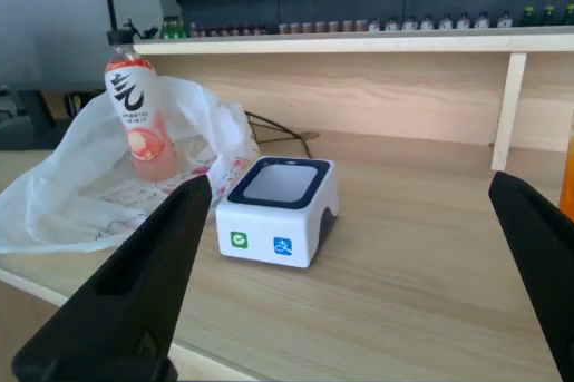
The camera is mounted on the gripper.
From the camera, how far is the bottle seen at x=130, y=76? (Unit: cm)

Around 50.4 centimeters.

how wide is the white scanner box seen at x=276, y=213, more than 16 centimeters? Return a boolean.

false

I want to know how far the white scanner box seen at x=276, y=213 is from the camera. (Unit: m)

Roughly 0.339 meters.

